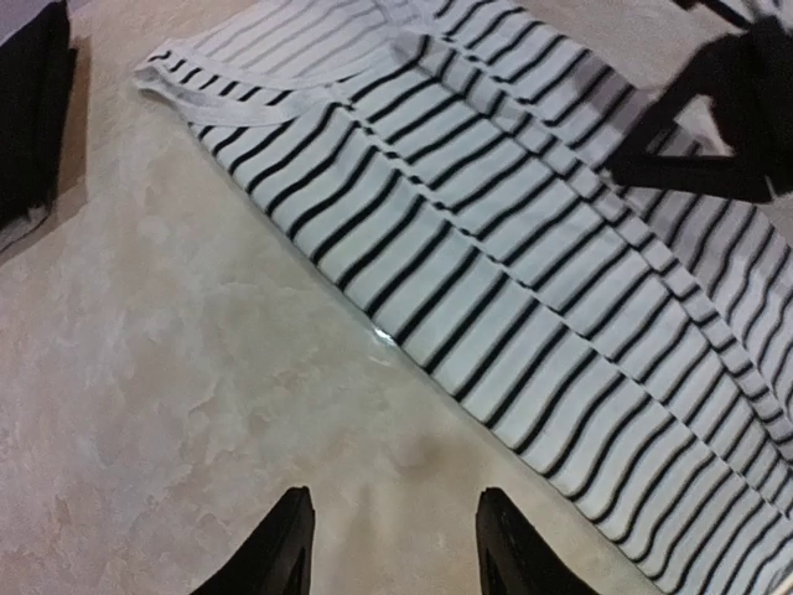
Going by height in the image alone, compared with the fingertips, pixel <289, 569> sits lower.
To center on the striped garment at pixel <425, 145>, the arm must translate right.
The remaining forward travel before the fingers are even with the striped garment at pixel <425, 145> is 17 centimeters.
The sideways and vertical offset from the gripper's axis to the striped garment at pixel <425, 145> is 2 centimeters right and 7 centimeters up.
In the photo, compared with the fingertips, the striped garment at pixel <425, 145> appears higher.
